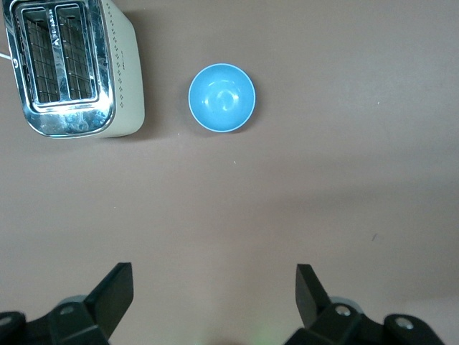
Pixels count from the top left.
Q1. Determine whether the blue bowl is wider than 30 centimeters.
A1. No.

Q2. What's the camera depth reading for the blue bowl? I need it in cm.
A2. 57.9

